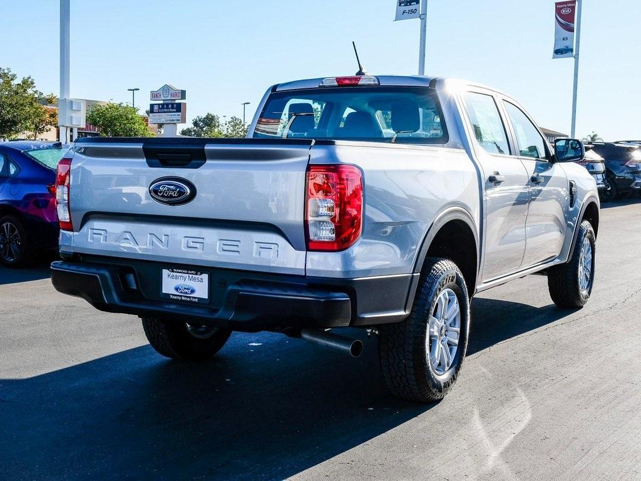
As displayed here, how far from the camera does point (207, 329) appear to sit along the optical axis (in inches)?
213

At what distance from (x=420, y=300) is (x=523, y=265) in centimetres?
200

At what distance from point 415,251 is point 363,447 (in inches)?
41.6

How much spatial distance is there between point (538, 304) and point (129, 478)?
516cm

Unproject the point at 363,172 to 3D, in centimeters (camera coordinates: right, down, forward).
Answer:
(21, -33, 372)

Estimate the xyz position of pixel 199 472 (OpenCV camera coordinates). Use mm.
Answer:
(-546, 1051, 3477)

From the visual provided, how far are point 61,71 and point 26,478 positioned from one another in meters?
17.5

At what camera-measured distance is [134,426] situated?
4062 mm

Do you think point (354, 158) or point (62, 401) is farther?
point (62, 401)

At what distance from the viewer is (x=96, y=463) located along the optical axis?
3553mm

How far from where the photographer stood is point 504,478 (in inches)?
137

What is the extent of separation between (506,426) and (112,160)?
258 cm

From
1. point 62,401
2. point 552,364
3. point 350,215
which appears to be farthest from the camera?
point 552,364

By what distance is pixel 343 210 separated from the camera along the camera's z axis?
363 centimetres

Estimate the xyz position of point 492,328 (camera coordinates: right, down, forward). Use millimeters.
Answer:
(1460, 747, 6516)

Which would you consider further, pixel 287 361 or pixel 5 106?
pixel 5 106

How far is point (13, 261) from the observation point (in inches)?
377

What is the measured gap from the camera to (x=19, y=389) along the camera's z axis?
15.2 ft

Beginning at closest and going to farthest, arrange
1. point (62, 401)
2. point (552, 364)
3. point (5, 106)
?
point (62, 401)
point (552, 364)
point (5, 106)

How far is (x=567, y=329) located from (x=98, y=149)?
4.16 metres

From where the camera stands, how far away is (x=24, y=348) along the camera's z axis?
5598 mm

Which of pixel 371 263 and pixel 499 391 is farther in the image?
pixel 499 391

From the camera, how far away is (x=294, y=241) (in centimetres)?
367
